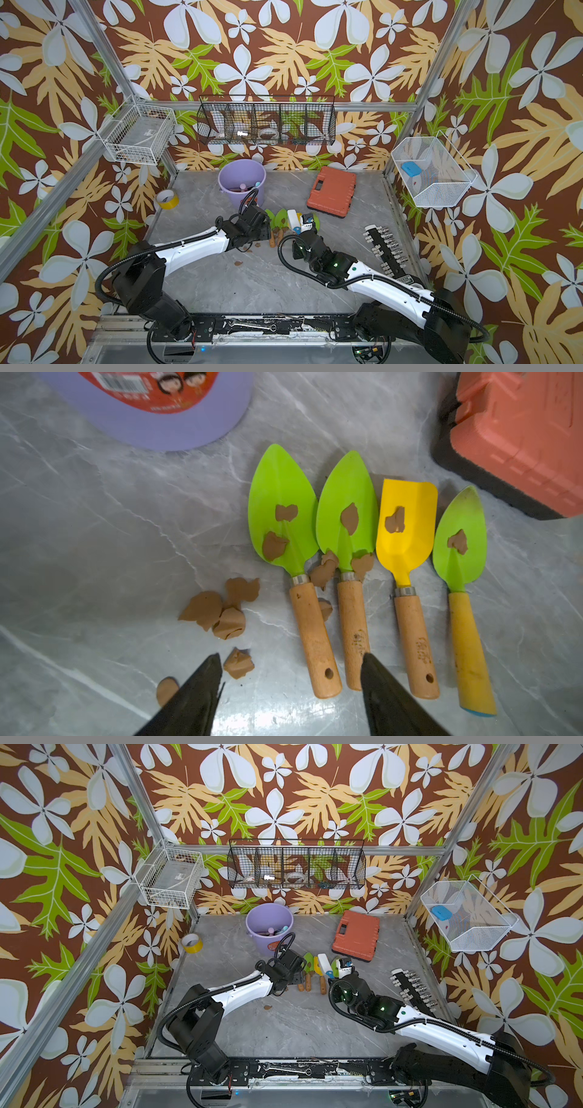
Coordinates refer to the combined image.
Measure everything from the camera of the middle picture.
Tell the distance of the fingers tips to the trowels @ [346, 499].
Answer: 16.1 cm
